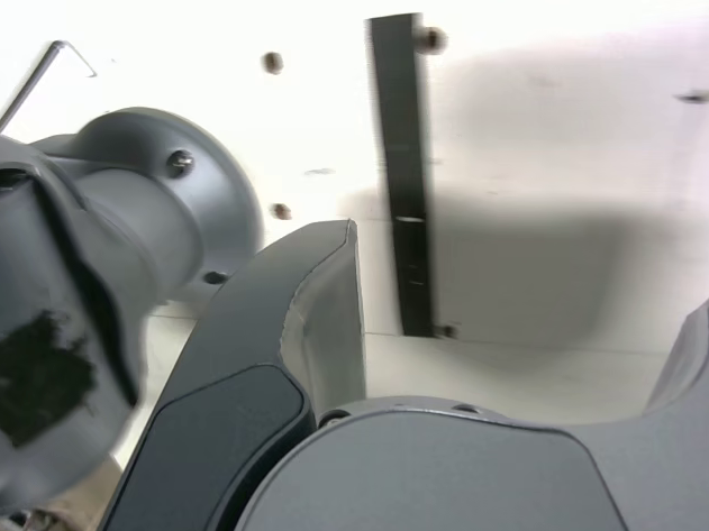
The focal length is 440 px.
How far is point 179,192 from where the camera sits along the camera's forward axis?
195 mm

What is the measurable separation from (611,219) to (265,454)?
0.169 m

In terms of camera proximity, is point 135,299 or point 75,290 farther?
point 135,299

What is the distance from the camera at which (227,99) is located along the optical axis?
19.0cm

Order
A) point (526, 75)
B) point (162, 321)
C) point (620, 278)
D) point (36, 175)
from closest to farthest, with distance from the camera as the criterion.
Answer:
point (36, 175) < point (526, 75) < point (620, 278) < point (162, 321)

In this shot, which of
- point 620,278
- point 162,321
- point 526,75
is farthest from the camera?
point 162,321

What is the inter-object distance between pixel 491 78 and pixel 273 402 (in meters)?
0.143

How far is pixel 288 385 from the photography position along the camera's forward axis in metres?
0.071

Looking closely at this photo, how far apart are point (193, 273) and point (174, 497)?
168 millimetres

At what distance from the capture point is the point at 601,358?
212mm

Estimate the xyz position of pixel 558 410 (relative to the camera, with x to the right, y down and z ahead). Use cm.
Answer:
(11.0, 7.8, 23.6)

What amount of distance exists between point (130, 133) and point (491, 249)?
16.9 centimetres

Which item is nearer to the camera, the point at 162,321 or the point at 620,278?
the point at 620,278

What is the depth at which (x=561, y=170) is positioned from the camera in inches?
6.71

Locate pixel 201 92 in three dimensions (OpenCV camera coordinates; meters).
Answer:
(-0.067, -0.076, 0.191)

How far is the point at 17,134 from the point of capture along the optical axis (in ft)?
0.745

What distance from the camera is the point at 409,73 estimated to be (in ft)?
0.544

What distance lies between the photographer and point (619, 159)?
0.536ft

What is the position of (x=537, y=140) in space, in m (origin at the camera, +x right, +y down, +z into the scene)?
(0.070, -0.048, 0.167)

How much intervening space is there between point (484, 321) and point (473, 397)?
2.19 inches

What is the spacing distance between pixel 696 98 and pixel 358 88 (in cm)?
11.7

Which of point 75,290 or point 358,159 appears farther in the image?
point 358,159

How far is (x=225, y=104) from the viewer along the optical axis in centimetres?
19.1
